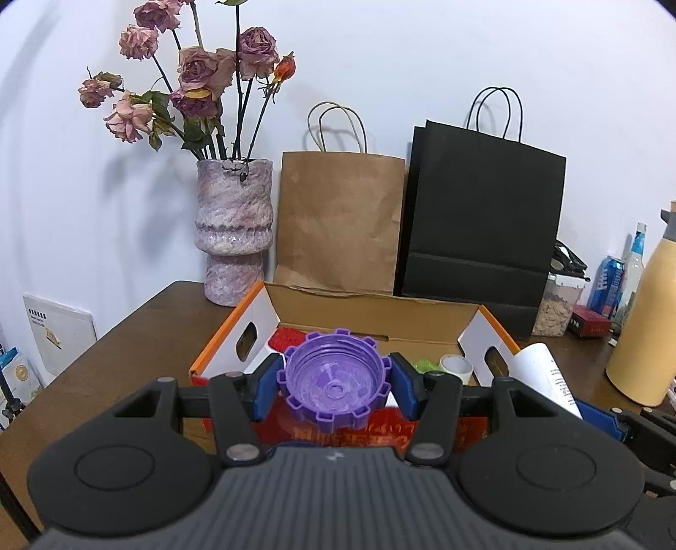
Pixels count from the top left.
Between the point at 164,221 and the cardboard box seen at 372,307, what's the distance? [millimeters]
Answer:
465
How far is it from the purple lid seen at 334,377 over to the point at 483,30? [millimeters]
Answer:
654
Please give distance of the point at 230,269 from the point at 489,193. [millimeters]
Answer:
423
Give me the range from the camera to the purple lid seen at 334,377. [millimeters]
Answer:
143
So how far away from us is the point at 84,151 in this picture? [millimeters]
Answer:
533
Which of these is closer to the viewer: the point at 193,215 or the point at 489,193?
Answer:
point at 489,193
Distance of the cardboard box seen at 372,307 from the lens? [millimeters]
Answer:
450
